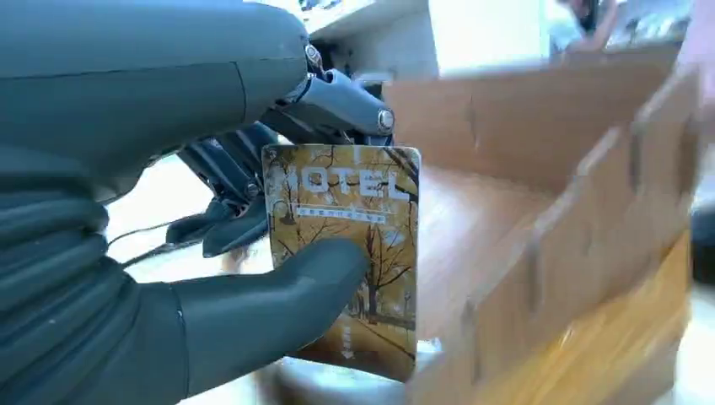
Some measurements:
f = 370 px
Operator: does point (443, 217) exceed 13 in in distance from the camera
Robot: no
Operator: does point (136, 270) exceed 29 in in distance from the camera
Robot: no
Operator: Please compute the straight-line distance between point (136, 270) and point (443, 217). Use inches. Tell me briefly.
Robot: Roughly 14.3 in.
